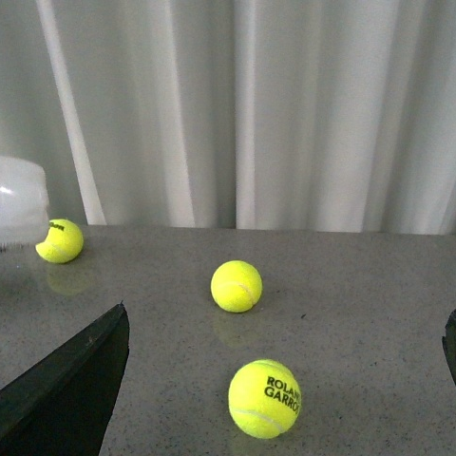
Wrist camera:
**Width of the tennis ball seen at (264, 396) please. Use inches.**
The tennis ball seen at (264, 396): about 2.6 inches.

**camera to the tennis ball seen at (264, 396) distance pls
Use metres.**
About 0.325 metres.

